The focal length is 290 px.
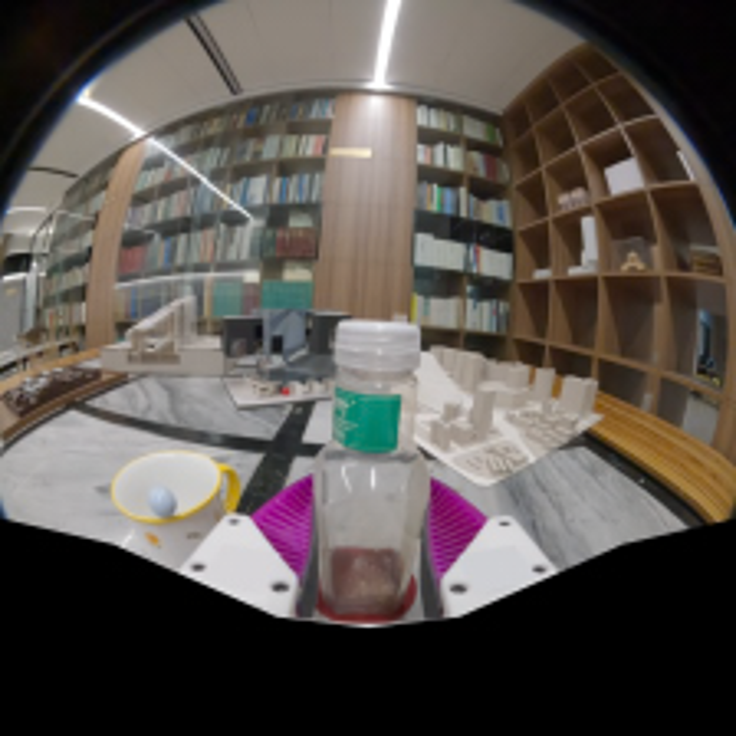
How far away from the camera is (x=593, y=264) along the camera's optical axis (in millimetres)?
1273

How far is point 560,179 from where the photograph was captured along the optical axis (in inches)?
59.39

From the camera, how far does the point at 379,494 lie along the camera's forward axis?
12.3 centimetres

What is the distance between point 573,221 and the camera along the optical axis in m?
1.479

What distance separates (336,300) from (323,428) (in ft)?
5.910

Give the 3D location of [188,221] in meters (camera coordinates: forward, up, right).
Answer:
(2.017, 1.352, -1.670)

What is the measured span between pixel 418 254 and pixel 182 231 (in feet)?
7.219

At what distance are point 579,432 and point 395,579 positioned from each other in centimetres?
57.2

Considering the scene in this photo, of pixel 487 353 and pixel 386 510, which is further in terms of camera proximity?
pixel 487 353

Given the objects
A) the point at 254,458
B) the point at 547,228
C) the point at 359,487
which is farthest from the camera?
the point at 547,228

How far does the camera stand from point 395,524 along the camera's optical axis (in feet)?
0.412

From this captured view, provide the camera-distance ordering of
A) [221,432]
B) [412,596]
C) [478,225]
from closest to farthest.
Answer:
[412,596] < [221,432] < [478,225]

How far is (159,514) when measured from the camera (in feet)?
0.387

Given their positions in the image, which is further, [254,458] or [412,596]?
[254,458]

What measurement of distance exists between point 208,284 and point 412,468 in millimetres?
2463

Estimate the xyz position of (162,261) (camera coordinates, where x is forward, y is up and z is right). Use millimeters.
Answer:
(2029, 993, -1931)

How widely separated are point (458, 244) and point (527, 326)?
96.1 centimetres

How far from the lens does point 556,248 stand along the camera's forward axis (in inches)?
65.05

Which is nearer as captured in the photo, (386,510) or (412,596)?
(386,510)

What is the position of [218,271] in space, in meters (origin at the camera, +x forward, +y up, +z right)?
(2.112, 0.818, -1.277)

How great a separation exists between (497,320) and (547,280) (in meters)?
0.632

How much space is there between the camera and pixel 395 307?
2.233m

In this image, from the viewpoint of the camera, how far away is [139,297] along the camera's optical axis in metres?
2.039
